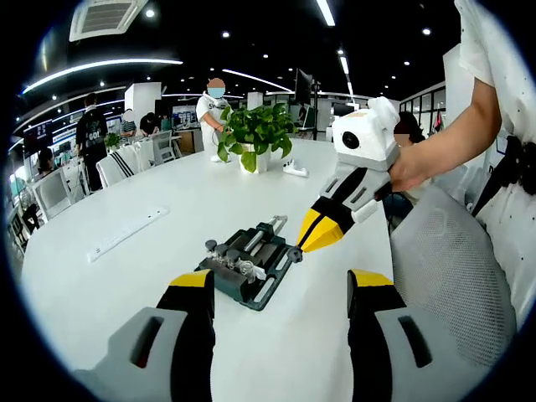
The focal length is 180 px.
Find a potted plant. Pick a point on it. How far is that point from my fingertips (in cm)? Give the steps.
Where the fingertips would meet: at (281, 279), depth: about 11.6 cm
Potted plant: at (254, 133), depth: about 66.0 cm
Ahead = object depth - fingertip depth = 66.0 - 11.6 = 54.4 cm
Right of the fingertips: about -9.2 cm
Down from the fingertips: about -30.6 cm
Distance = sqrt(ahead^2 + right^2 + down^2) = sqrt(54.4^2 + (-9.2)^2 + (-30.6)^2) = 63.1 cm
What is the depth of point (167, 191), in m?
0.58
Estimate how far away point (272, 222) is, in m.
0.36
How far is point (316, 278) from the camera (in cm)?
27.1
